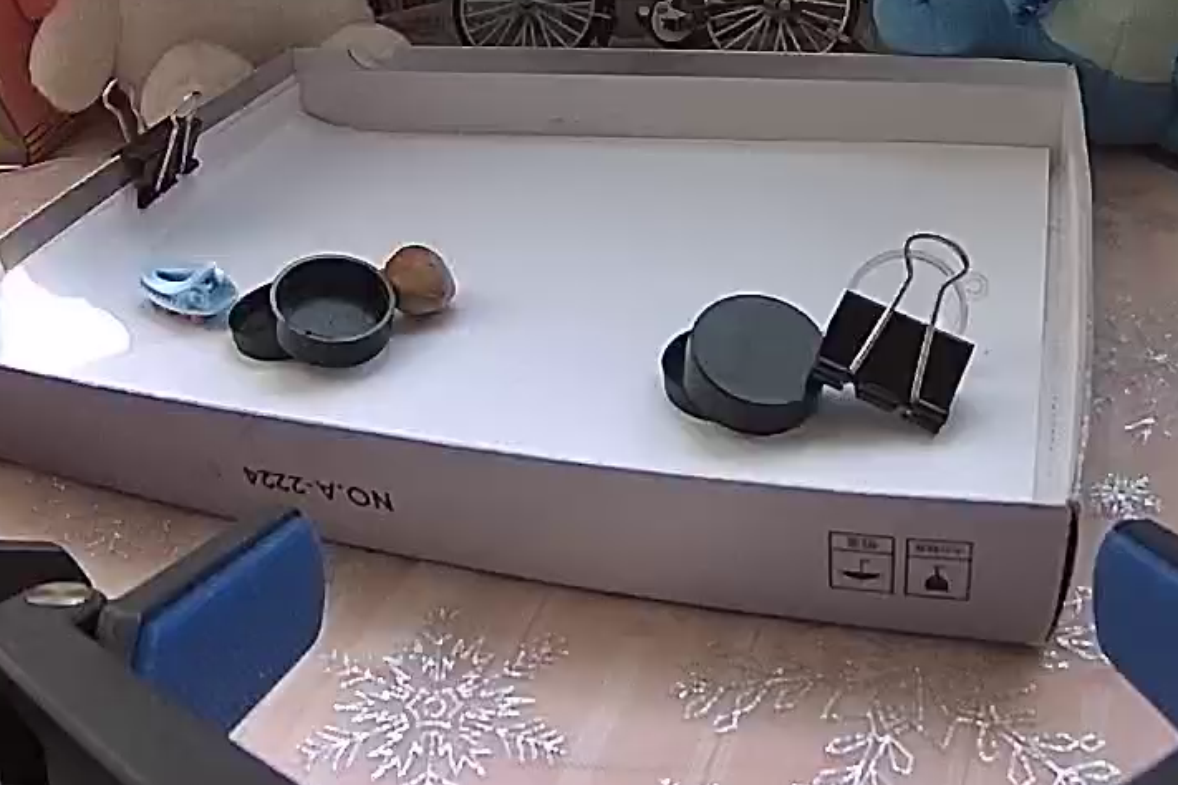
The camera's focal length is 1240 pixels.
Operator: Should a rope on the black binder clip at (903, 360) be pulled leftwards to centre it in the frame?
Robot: yes
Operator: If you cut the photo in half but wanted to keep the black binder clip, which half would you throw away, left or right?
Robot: left
